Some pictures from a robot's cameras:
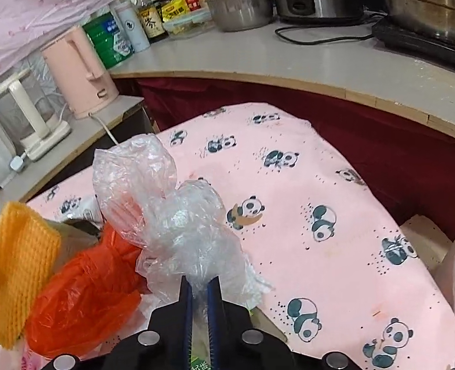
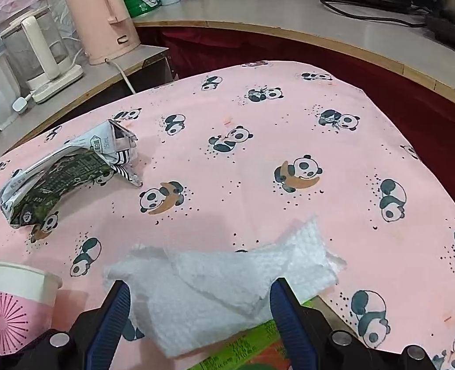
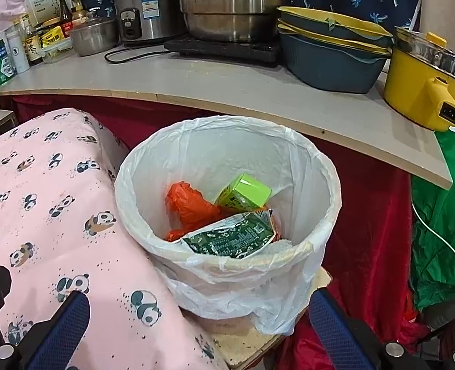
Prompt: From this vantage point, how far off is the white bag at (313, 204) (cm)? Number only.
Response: 33.9

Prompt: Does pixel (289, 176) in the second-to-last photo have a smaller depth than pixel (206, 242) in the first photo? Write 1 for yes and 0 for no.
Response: 0

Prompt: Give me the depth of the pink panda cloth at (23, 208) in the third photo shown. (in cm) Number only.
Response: 28.2

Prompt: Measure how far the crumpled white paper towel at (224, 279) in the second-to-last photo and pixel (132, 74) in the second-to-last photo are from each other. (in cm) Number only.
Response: 52.5

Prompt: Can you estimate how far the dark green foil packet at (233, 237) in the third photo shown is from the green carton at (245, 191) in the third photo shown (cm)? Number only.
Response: 7.2

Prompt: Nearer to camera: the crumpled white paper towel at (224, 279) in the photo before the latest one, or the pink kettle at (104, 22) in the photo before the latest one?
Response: crumpled white paper towel

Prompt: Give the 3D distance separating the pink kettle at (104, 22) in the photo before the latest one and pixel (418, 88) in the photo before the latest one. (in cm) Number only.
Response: 64.1

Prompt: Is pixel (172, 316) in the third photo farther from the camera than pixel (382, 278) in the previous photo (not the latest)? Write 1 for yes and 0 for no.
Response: 1

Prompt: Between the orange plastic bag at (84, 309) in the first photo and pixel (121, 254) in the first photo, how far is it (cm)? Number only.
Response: 4.3

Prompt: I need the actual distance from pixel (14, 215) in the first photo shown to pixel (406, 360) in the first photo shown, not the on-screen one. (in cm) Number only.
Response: 29.2

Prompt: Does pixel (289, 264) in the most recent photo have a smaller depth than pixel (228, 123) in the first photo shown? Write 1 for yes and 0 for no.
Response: 1

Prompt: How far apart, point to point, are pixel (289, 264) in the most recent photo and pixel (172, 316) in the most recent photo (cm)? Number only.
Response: 10.7

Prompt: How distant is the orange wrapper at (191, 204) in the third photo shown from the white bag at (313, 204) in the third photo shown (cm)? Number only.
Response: 16.7

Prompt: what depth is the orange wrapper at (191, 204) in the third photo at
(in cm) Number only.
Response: 38.6

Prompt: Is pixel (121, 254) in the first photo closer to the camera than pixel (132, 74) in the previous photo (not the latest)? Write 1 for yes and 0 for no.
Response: 1

